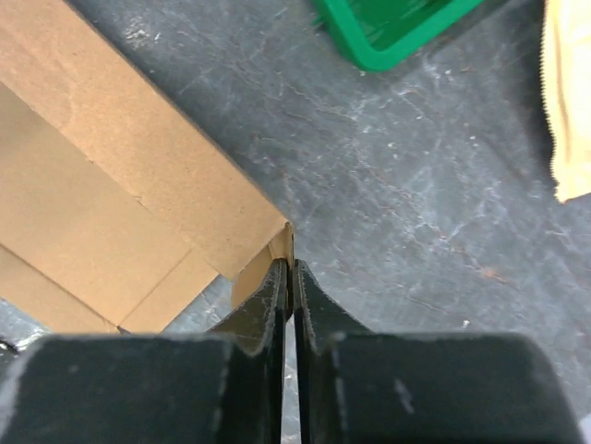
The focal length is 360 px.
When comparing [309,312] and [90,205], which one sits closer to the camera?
[309,312]

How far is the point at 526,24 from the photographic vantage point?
0.297m

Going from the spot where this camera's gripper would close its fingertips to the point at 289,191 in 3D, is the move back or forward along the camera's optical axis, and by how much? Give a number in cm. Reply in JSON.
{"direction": "forward", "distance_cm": 14.5}

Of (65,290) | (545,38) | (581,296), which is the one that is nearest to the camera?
(545,38)

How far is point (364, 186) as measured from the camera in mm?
306

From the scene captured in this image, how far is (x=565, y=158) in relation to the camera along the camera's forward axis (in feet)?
0.961

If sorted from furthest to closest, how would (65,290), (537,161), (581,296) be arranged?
(581,296), (537,161), (65,290)

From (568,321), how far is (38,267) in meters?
0.516

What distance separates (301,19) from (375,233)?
18.1 cm

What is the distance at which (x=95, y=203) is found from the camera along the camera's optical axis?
0.866 feet

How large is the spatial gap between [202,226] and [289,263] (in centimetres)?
3.5

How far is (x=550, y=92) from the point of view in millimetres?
261

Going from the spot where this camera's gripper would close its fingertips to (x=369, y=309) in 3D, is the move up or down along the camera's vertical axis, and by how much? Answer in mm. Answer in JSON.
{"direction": "down", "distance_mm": 63}

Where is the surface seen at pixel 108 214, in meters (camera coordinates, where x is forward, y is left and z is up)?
(0.267, 0.138, 0.006)

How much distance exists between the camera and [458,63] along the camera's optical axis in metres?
0.294

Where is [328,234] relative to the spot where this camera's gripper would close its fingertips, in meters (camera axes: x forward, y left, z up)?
(0.162, -0.032, 0.008)

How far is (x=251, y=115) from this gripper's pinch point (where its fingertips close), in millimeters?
162

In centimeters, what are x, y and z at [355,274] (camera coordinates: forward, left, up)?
(32.6, -5.5, -4.7)

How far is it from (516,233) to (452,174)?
9.8cm

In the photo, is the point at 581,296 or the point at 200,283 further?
the point at 581,296

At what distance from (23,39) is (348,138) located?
223 mm

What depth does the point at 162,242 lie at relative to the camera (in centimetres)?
27.9

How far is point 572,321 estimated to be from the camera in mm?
396

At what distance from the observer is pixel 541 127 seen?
0.325 metres

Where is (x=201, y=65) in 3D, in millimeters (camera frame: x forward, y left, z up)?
(258, 66, 113)

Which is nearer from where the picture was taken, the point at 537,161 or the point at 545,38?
the point at 545,38

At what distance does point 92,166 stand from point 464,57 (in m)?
0.302
